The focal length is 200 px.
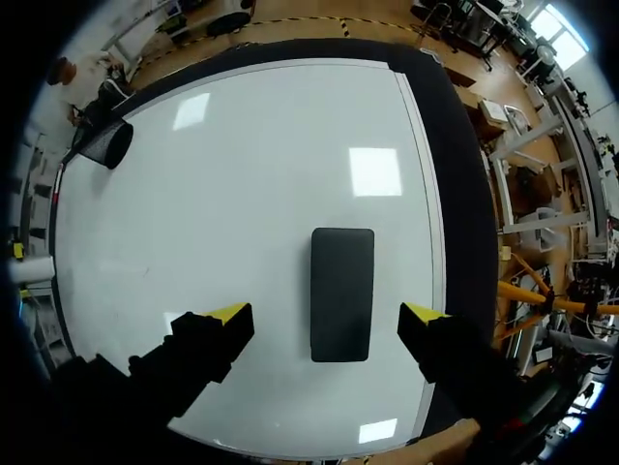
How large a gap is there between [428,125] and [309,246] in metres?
0.204

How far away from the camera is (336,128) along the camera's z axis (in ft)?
0.641

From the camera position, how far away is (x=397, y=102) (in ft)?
0.662

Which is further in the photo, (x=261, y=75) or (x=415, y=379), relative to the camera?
(x=261, y=75)

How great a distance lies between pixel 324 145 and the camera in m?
0.193

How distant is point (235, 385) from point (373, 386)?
158mm

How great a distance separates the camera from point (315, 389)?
174 millimetres

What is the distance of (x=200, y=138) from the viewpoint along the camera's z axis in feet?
0.626

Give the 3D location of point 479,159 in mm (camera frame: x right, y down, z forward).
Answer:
(216, -101, 204)

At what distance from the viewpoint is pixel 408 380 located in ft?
0.580

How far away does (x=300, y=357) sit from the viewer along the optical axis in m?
0.176

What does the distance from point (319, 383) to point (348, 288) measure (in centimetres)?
12.5

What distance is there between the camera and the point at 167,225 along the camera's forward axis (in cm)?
18.2

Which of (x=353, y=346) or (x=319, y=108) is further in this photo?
(x=319, y=108)

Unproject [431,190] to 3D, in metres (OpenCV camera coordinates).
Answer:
(0.119, -0.046, 0.193)

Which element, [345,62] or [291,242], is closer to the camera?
[291,242]

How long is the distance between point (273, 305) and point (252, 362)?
0.073 m

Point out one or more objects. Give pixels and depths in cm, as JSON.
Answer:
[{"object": "eraser", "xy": [342, 293], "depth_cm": 14.5}]
